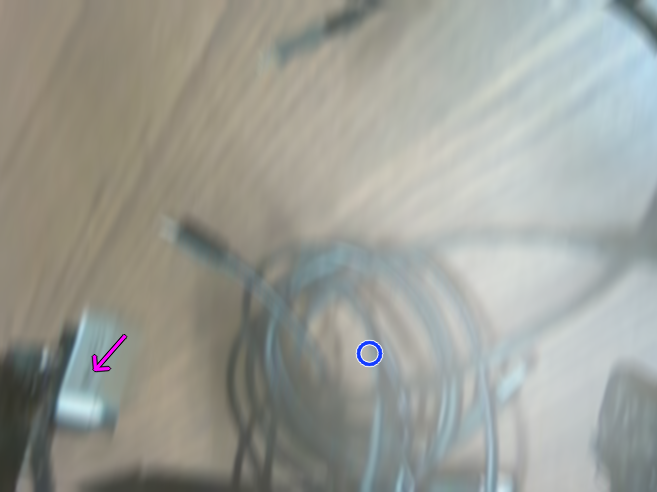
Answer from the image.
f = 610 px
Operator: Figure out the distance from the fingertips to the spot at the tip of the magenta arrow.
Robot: 16.4 centimeters
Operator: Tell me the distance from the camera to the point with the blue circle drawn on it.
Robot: 26.1 centimeters
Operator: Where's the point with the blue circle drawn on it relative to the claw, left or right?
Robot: Right
